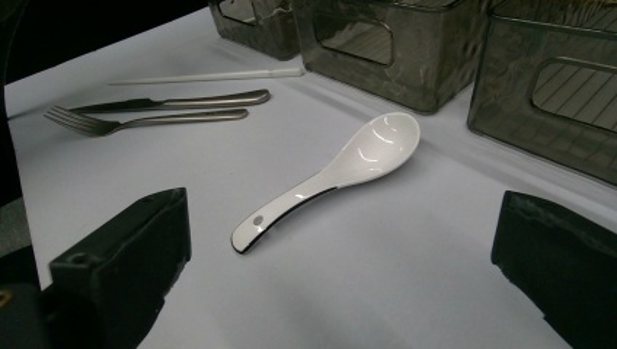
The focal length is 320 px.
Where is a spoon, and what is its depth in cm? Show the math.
Location: (381, 144)
Opposite edges: (233, 244), (417, 122)
Span in pixels = √((417 - 233)² + (244 - 122)²) = 221 px
Physical span ≈ 13.4 cm
Distance from the camera = focal length × physical span / span in pixels = 320 × 13.4 / 221 = 19.4 cm
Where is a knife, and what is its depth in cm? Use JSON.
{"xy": [253, 98], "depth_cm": 29.0}
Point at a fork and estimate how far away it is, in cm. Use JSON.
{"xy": [95, 127], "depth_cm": 30.6}
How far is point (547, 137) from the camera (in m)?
0.18
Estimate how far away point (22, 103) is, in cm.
39.2
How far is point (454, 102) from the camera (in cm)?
24.0
